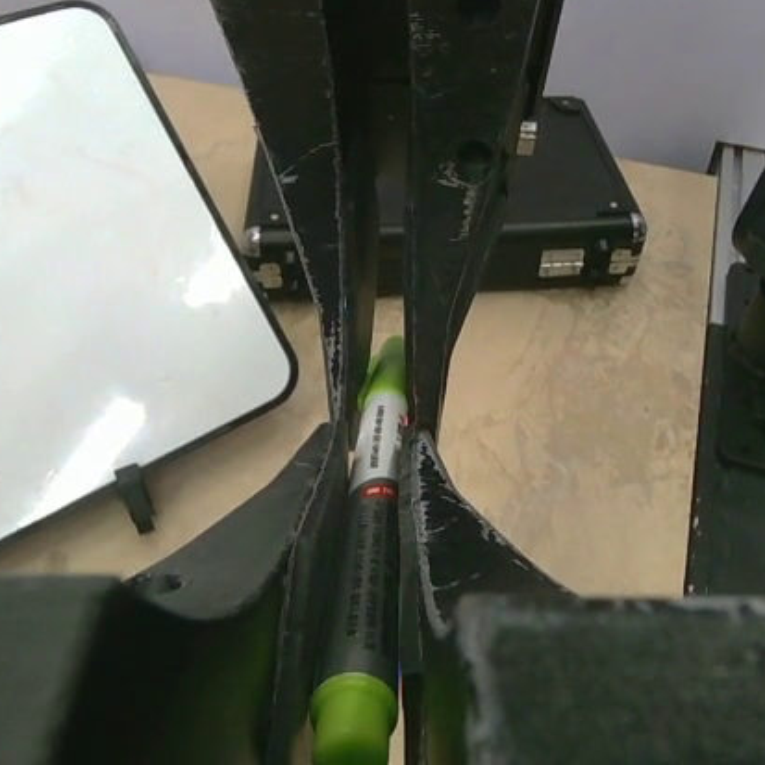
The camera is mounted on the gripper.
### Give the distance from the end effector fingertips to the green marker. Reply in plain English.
It measures 0.065 m.

